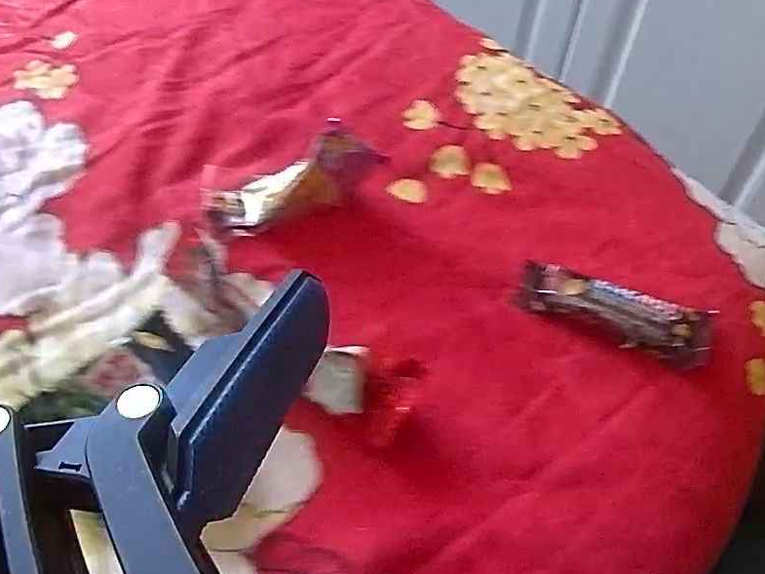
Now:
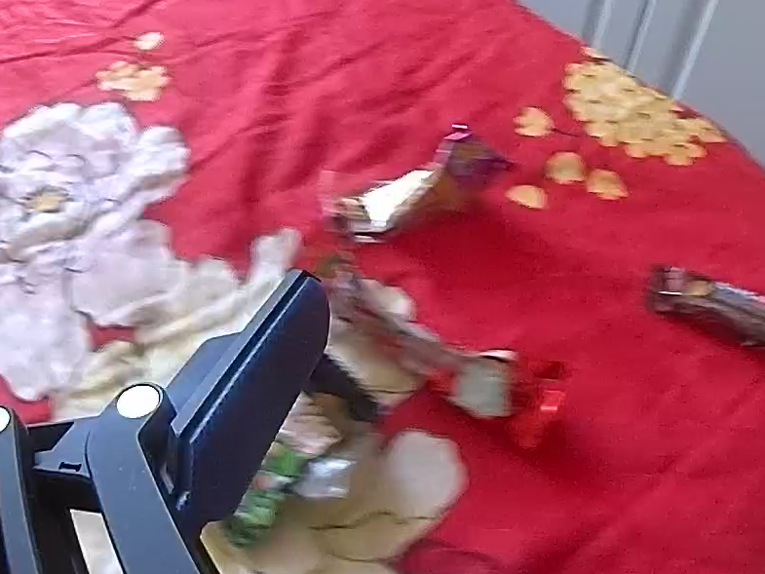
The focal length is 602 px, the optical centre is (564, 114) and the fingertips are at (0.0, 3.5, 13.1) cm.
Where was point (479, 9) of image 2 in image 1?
[380, 1]
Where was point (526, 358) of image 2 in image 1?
[381, 355]
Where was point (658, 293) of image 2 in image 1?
[531, 292]
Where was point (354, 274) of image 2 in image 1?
[215, 266]
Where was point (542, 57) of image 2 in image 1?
[437, 50]
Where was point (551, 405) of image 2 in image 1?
[404, 405]
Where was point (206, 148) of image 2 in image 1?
[103, 144]
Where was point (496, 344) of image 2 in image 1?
[356, 340]
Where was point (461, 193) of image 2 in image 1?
[335, 187]
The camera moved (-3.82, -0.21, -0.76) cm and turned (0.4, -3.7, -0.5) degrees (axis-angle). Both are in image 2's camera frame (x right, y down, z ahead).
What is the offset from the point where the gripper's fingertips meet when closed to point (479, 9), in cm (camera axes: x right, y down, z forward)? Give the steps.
In image 1: (380, 1)
Lens distortion: too large to triangulate
Estimated depth ≈ 37.3 cm
Right of the camera ≈ -5.4 cm
Down from the camera ≈ -6.6 cm
From the fingertips = (right, down, depth) − fingertips = (-5.4, -6.6, 37.3) − (0.0, 3.5, 13.1) = (-5.4, -10.1, 24.2) cm
Between the fingers? no
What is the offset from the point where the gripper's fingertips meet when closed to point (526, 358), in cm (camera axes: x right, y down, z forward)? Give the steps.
In image 1: (381, 355)
Lens distortion: too large to triangulate
Estimated depth ≈ 19.7 cm
Right of the camera ≈ -1.3 cm
Down from the camera ≈ 8.5 cm
From the fingertips = (right, down, depth) − fingertips = (-1.3, 8.5, 19.7) − (0.0, 3.5, 13.1) = (-1.3, 5.0, 6.6) cm
Between the fingers? no
